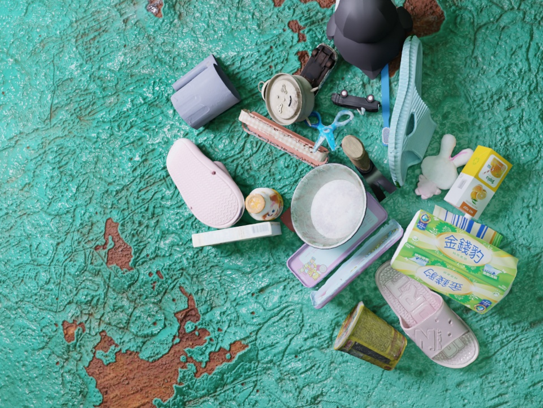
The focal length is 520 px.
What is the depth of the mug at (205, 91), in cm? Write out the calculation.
Edges: (175, 109), (226, 75)
True span across the line of sight ≈ 11.8 cm
Span in the image = √((226 - 175)² + (109 - 75)²) = 61 px
Distance = focal length × true span / span in the image = 520 × 11.8 / 61 = 100.6 cm
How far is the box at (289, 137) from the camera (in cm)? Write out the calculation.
Edges: (239, 116), (327, 161)
True span across the line of sight ≈ 18.7 cm
Span in the image = √((327 - 239)² + (161 - 116)²) = 99 px
Distance = focal length × true span / span in the image = 520 × 18.7 / 99 = 98.2 cm
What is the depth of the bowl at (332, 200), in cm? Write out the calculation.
Edges: (329, 163), (329, 248)
True span across the line of sight ≈ 15.5 cm
Span in the image = 248 - 163 = 85 px
Distance = focal length × true span / span in the image = 520 × 15.5 / 85 = 94.8 cm
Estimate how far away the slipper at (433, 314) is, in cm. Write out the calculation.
Edges: (378, 267), (469, 364)
True span across the line of sight ≈ 24.1 cm
Span in the image = √((469 - 378)² + (364 - 267)²) = 133 px
Distance = focal length × true span / span in the image = 520 × 24.1 / 133 = 94.2 cm
